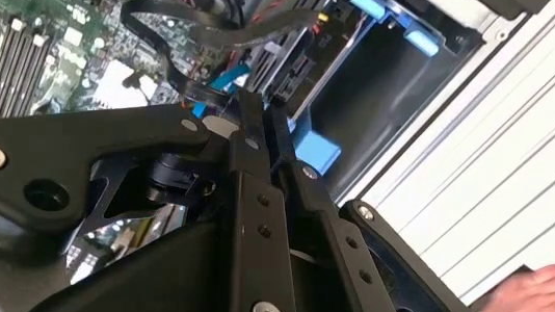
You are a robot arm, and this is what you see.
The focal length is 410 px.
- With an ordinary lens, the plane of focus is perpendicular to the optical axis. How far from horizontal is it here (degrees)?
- 29 degrees.
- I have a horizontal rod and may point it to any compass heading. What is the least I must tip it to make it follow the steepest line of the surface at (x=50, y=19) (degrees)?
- 2 degrees.
